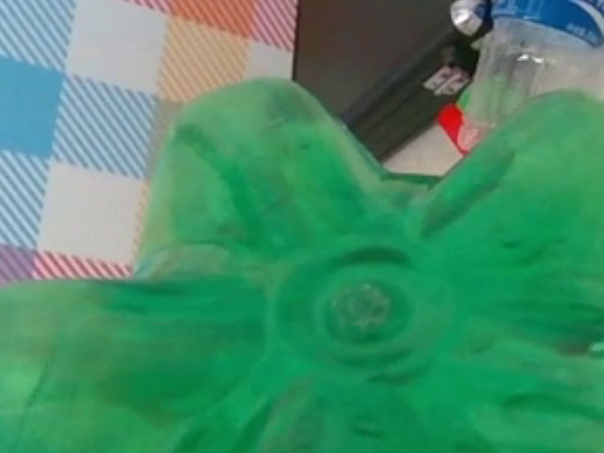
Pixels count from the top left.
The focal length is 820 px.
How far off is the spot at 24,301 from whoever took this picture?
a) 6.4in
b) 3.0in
b
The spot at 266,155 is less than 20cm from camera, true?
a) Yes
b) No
a
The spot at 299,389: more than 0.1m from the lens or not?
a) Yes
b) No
b
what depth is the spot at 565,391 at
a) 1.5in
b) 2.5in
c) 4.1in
b
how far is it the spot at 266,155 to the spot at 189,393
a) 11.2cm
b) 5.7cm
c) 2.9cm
c
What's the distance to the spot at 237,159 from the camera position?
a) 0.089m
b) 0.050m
a
